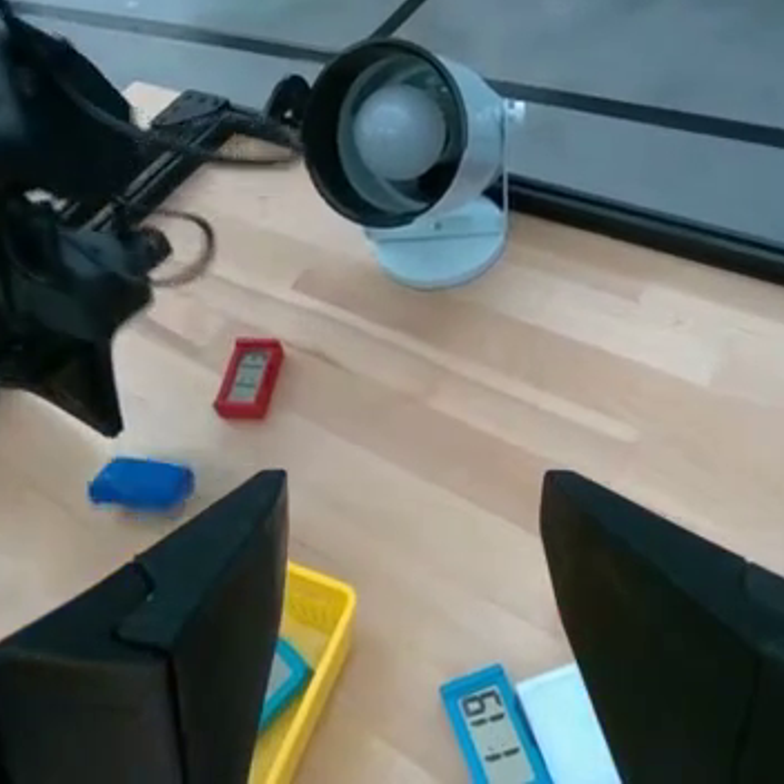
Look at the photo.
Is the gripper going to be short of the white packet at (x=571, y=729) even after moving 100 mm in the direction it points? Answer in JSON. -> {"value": true}
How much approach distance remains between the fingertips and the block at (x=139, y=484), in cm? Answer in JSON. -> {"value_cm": 32.7}
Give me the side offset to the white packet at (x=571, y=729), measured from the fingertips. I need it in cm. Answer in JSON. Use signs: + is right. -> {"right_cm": 9.2}
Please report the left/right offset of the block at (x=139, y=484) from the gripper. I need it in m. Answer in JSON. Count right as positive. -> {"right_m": -0.157}
